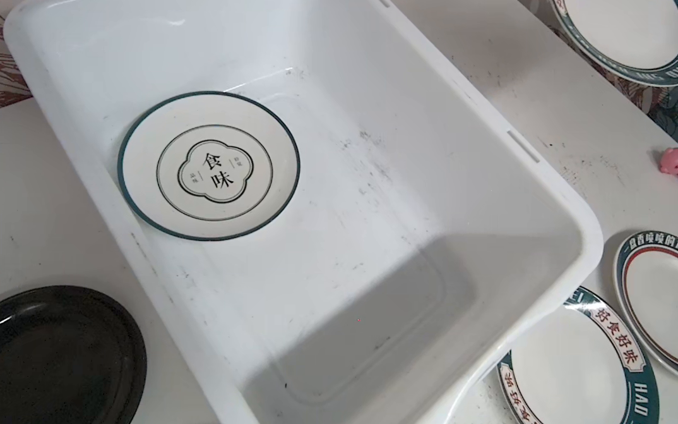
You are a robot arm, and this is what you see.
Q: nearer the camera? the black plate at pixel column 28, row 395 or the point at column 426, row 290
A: the black plate at pixel column 28, row 395
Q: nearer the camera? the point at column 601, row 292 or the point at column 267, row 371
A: the point at column 267, row 371
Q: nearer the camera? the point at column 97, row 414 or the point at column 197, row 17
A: the point at column 97, row 414
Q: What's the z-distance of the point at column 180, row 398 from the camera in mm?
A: ~364 millimetres
